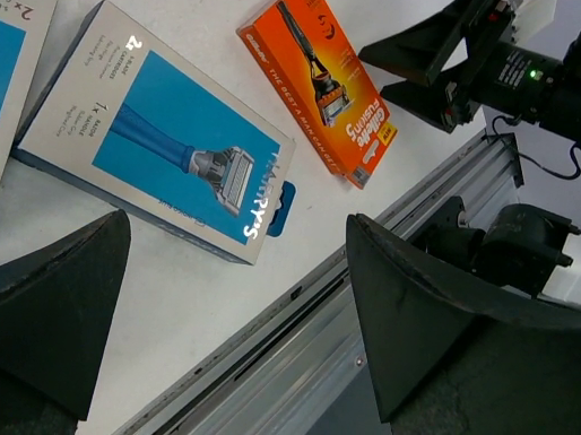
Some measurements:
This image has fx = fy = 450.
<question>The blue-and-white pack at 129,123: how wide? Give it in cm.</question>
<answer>11.2 centimetres</answer>
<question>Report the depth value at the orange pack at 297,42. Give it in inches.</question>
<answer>16.0 inches</answer>
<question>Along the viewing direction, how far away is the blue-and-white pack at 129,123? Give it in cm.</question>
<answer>29.0 centimetres</answer>
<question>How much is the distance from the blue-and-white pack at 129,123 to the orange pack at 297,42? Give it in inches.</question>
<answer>7.5 inches</answer>
